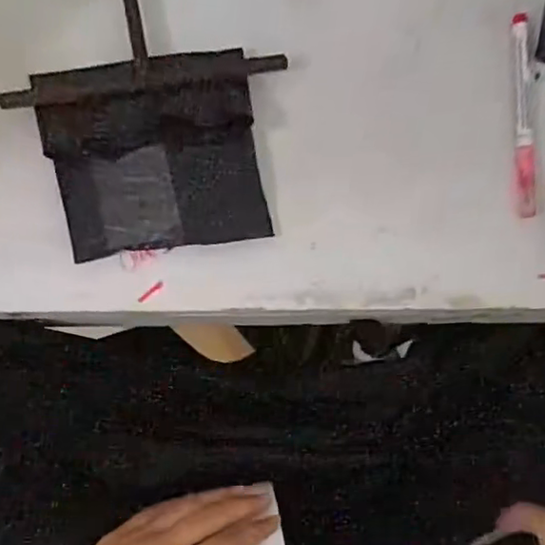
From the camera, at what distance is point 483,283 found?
41.3 cm

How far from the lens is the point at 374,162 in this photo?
17.12 inches

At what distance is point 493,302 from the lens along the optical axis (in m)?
0.410

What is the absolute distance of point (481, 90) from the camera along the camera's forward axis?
17.43 inches

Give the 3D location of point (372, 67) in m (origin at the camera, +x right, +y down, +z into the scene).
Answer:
(0.067, -0.134, 0.449)

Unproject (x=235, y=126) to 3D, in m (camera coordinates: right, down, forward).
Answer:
(-0.024, -0.089, 0.411)

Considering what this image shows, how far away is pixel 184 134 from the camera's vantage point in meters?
0.406

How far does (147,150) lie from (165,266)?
0.072 m

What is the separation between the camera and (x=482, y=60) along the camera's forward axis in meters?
0.449

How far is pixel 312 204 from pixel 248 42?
0.113 meters

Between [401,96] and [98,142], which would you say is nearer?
[98,142]

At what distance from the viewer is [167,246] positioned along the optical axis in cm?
39.2

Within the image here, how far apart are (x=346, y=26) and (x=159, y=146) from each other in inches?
6.17

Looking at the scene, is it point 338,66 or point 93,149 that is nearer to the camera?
point 93,149

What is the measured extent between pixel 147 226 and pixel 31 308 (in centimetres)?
8.9

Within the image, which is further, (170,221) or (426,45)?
(426,45)

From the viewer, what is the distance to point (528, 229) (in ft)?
1.392

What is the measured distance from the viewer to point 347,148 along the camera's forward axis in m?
0.434

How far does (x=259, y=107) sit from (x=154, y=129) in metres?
0.071

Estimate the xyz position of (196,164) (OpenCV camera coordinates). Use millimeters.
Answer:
(-48, -65, 402)

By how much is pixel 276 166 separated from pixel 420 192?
0.099 metres
